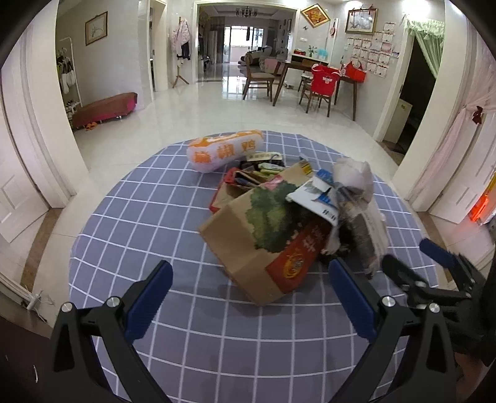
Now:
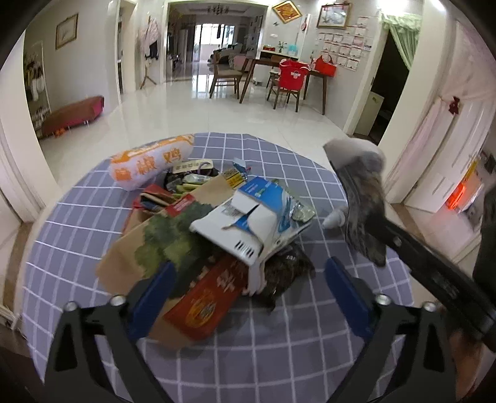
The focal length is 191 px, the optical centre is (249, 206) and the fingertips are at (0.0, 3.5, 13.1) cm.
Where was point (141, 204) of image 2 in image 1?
[235, 180]
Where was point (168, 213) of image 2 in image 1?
[266, 186]
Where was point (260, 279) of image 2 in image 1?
[336, 242]
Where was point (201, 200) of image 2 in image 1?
[288, 180]
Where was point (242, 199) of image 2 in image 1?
[320, 182]
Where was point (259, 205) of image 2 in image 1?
[331, 187]
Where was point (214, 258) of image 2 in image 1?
[301, 224]
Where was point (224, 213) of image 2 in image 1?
[306, 191]
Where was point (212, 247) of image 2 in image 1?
[301, 215]
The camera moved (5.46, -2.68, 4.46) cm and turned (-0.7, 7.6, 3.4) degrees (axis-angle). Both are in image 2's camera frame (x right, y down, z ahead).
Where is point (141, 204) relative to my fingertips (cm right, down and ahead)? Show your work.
Match in image 1: (235, 180)
Lens distortion: too large to triangulate
Depth by eye ≈ 16.2 cm
Right of the camera ≈ -10.3 cm
Down from the camera ≈ -0.2 cm
Offset = (right, down, depth) − fingertips = (-10.3, -0.2, 16.2) − (0.0, 3.5, 13.1) = (-10.3, -3.7, 3.1) cm
Would the fingertips close on that exact spot? no
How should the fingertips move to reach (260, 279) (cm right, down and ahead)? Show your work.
Match in image 1: (336, 242)
Lens distortion: too large to triangulate
Depth by eye ≈ 13.6 cm
Right of the camera ≈ 0.9 cm
Down from the camera ≈ 5.5 cm
Offset = (right, down, depth) − fingertips = (0.9, 5.5, 13.6) − (0.0, 3.5, 13.1) = (0.9, 2.0, 0.5) cm
Would the fingertips close on that exact spot? no
